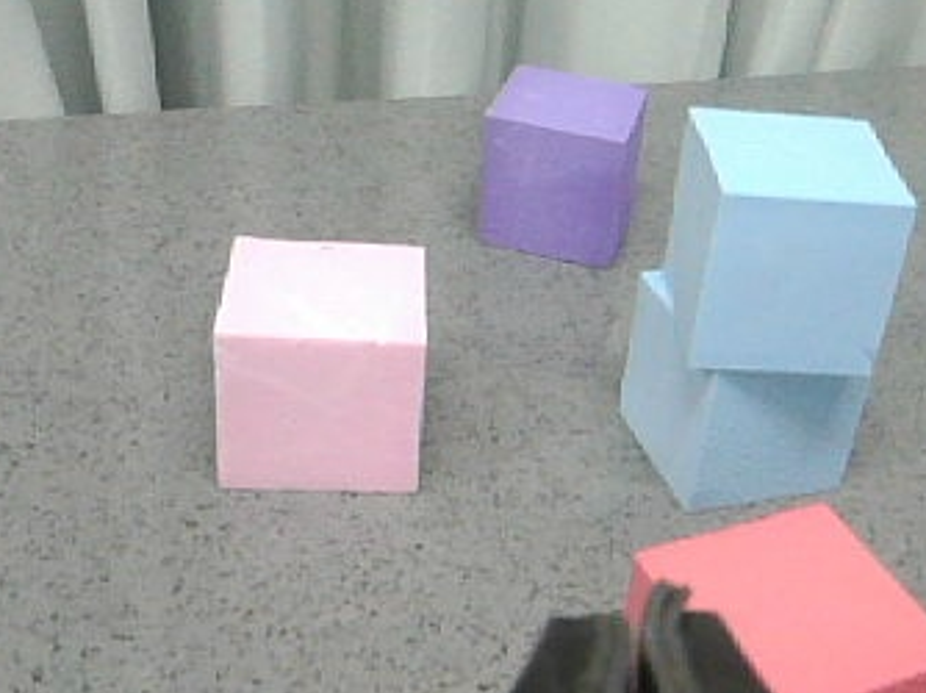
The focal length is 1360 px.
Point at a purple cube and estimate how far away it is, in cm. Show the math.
Position in the image: (564, 131)
Edges: (546, 256), (572, 75)
Apparent size = sqrt((572 - 546)**2 + (256 - 75)**2) = 183 px
Actual size ~ 7.9 cm
Depth = focal length * actual size / apparent size = 1360 * 7.9 / 183 = 58.7 cm
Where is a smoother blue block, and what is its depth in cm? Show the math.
Position in the image: (791, 206)
Edges: (780, 370), (798, 119)
Apparent size = sqrt((798 - 780)**2 + (370 - 119)**2) = 252 px
Actual size ~ 7.8 cm
Depth = focal length * actual size / apparent size = 1360 * 7.8 / 252 = 42.1 cm
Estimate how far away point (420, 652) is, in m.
0.39
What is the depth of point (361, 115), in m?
0.67
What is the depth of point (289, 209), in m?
0.58
